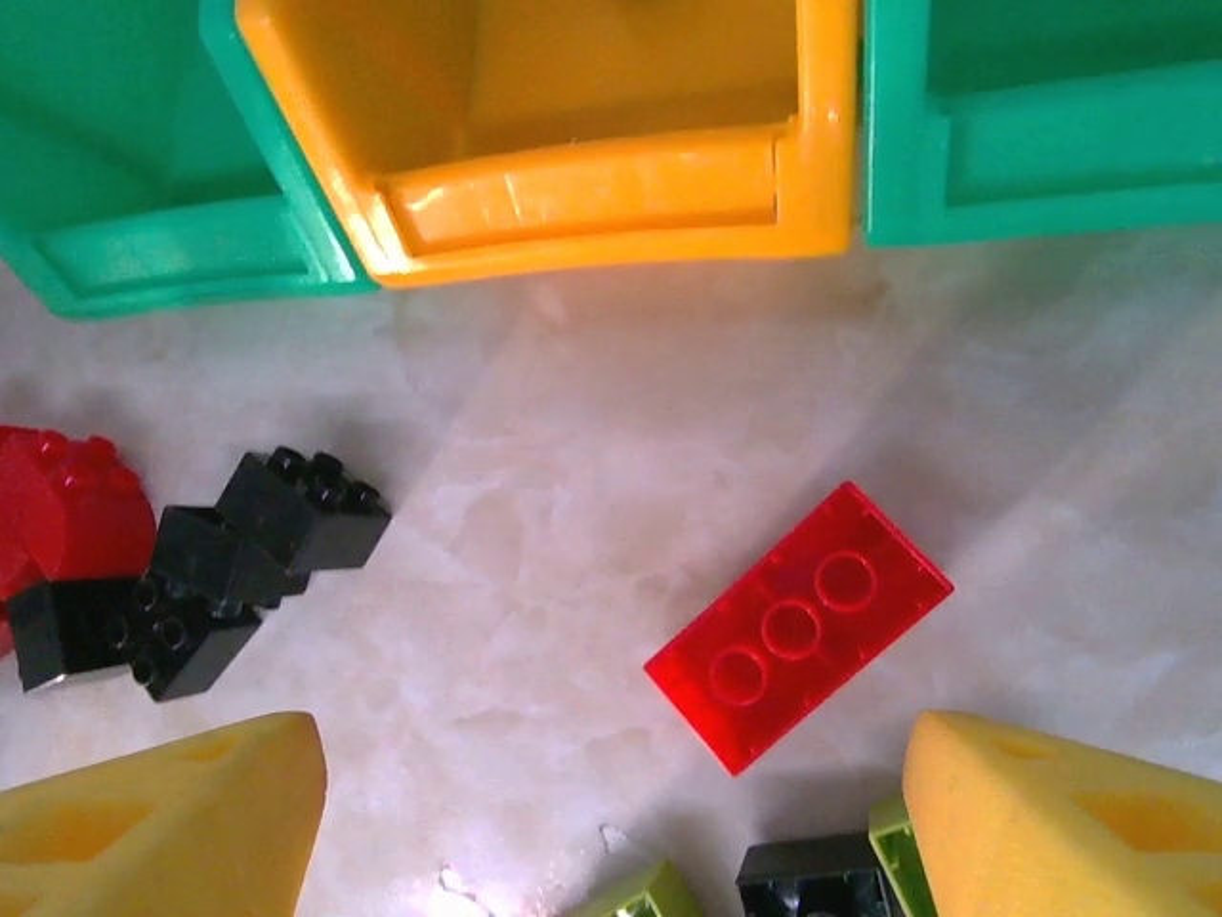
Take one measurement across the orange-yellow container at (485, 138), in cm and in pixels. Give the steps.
True size ≈ 12.0 cm
Edges: (300, 143), (852, 143)
Apparent size = 852 - 300 = 552 px
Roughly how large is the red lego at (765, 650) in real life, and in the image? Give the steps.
True size ≈ 6.3 cm
Edges: (686, 718), (901, 534)
Apparent size = √((901 - 686)² + (718 - 534)²) = 283 px
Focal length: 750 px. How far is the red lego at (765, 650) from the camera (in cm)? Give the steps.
Distance from the camera = focal length · true size / apparent size = 750 · 6.3 / 283 = 16.7 cm
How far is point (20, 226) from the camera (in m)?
0.217
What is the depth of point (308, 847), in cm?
9.1
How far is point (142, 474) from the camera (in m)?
0.259
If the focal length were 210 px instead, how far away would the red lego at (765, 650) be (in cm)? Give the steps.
Distance from the camera = focal length · true size / apparent size = 210 · 6.3 / 283 = 4.7 cm
